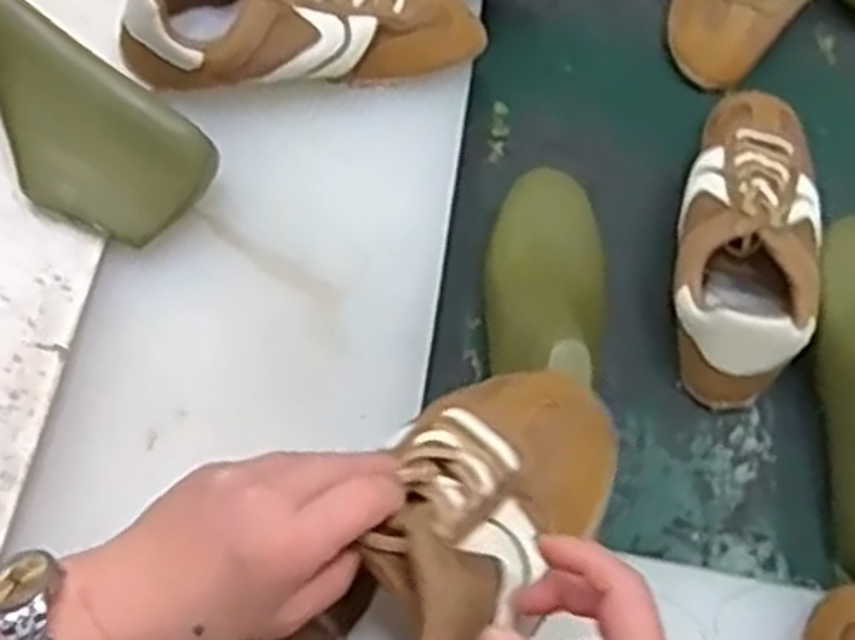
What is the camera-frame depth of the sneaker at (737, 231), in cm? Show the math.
Edges: (753, 90), (741, 408)
Physical size across the line of sight ~ 22.8 cm
Size in the image = sqrt((753 - 741)**2 + (408 - 90)**2) = 318 px
Focal length ~ 1000 px
Depth = focal length * physical size / size in the image = 1000 * 22.8 / 318 = 71.7 cm
